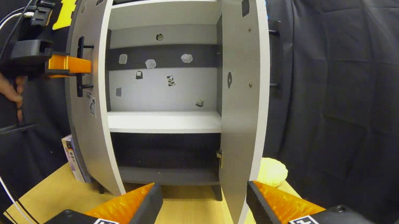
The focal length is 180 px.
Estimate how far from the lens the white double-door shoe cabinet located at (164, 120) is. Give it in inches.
I'd say 20.7 in.

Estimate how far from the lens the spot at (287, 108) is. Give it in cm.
I'd estimate 96.0 cm.

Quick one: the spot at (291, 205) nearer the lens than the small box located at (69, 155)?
Yes.

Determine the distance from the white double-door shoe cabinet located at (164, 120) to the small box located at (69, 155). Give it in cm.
Roughly 44.0 cm.

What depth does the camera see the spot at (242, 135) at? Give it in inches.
The spot at (242, 135) sits about 10.8 in away.

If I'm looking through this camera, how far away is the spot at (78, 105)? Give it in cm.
The camera is 34.5 cm from the spot at (78, 105).

